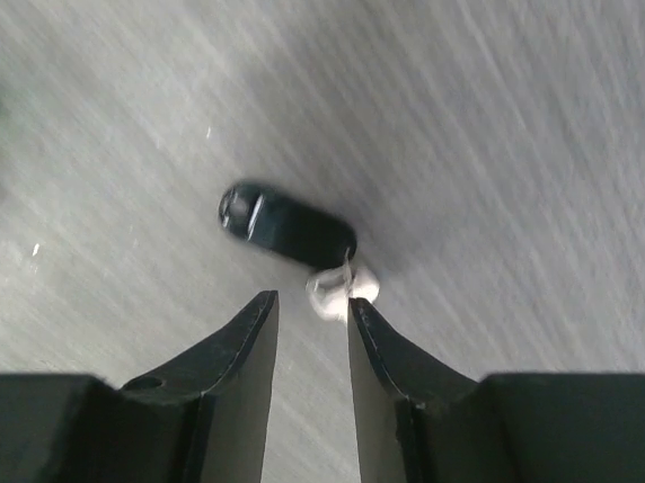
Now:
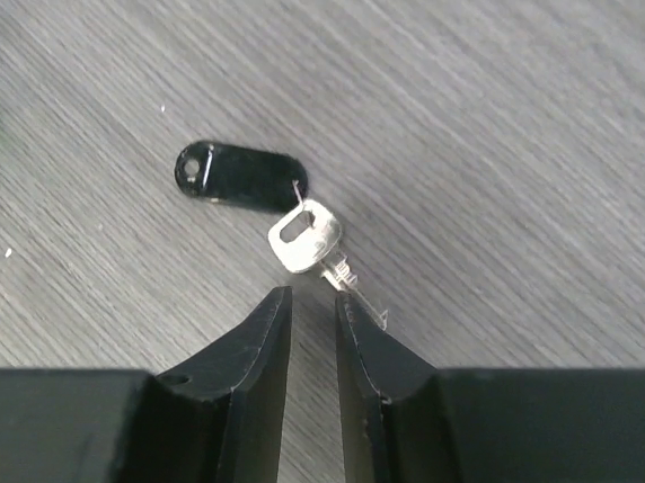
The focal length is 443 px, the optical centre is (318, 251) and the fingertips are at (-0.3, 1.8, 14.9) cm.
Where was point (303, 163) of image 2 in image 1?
[355, 226]
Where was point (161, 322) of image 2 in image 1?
[197, 332]
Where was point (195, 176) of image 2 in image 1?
[241, 218]
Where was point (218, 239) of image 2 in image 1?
[255, 277]
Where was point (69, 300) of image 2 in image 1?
[104, 299]
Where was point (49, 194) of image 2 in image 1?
[75, 199]
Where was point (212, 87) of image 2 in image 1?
[271, 119]
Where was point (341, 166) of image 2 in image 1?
[392, 232]
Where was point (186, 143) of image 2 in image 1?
[234, 177]
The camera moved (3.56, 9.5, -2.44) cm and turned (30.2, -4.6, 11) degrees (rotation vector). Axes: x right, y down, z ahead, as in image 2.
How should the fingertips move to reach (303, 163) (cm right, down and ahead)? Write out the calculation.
Same point in image 1: (355, 226)
Lens distortion: small
Corrected for the turn = (355, 226) rotated by (-30.2, 4.6, -11) degrees = (417, 464)
Disparity in y = 464 - 163 = 301 px
Pixels from centre = 464 - 251 = 213 px
Depth = (focal length * move down - pixels from centre * move ahead) / disparity = (443 * 9.5 - 213 * (-2.44)) / 301 = (4208.5 - (-519.72)) / 301 = 4728.22 / 301 = 15.7 cm
Right of the camera = (x - centre x) * depth / focal length = (303 - 318) * 15.7 / 443 = -0.5 cm
Down from the camera = (y - centre y) * depth / focal length = (163 - 251) * 15.7 / 443 = -3.1 cm
Offset = (right, down, depth) - fingertips = (-0.5, -3.1, 15.7) - (-0.3, 1.8, 14.9) = (-0.2, -4.9, 0.8) cm
Between the fingers? no
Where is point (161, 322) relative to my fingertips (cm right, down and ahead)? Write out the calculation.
Same point in image 1: (197, 332)
Lens distortion: small
Corrected for the turn = (197, 332) rotated by (-30.2, 4.6, -11) degrees = (254, 652)
Disparity in y = 652 - 322 = 330 px
Pixels from centre = 652 - 251 = 401 px
Depth = (focal length * move down - pixels from centre * move ahead) / disparity = (443 * 9.5 - 401 * (-2.44)) / 330 = (4208.5 - (-978.44)) / 330 = 5186.94 / 330 = 15.7 cm
Right of the camera = (x - centre x) * depth / focal length = (161 - 318) * 15.7 / 443 = -5.6 cm
Down from the camera = (y - centre y) * depth / focal length = (322 - 251) * 15.7 / 443 = 2.5 cm
Offset = (right, down, depth) - fingertips = (-5.6, 2.5, 15.7) - (-0.3, 1.8, 14.9) = (-5.3, 0.7, 0.8) cm
Between the fingers? no
